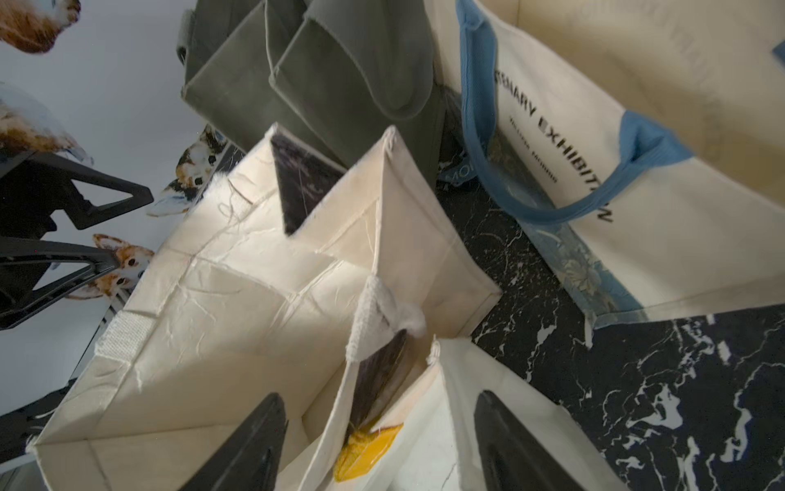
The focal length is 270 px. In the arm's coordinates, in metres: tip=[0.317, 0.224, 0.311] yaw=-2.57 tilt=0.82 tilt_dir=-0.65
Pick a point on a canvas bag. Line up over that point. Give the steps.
Canvas bag: pixel (230, 328)
Going straight down, the gripper lands at: (461, 356)
Offset right in the picture ~ -0.213 m
Offset up in the picture ~ 0.029 m
Picture right, in the arm's axes = (cos(yaw), sin(yaw)) = (cos(-2.57), sin(-2.57)) = (-0.841, -0.541)
Picture up, in the arm's axes = (-sin(yaw), cos(yaw)) = (0.541, -0.841)
Move = offset right * picture right + offset up * picture up = -0.213 * (-0.841, -0.541) + 0.029 * (0.541, -0.841) = (0.195, 0.091) m
Target = tip + move = (0.317, 0.224) + (0.195, 0.091) = (0.512, 0.315) m
Length of the move = sqrt(0.195**2 + 0.091**2) = 0.215 m
Lined up before the move (within 0.02 m)? 0.215 >= 0.02, so no
